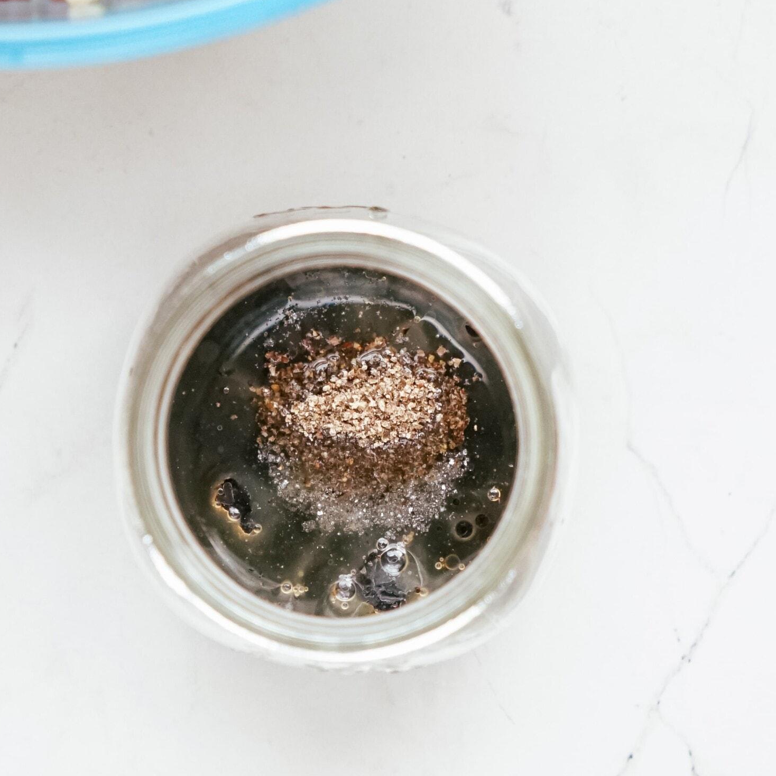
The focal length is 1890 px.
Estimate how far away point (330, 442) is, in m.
0.336
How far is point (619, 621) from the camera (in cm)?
35.0
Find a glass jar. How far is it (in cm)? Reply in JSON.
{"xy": [441, 280], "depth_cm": 34.2}
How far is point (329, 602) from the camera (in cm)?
34.0
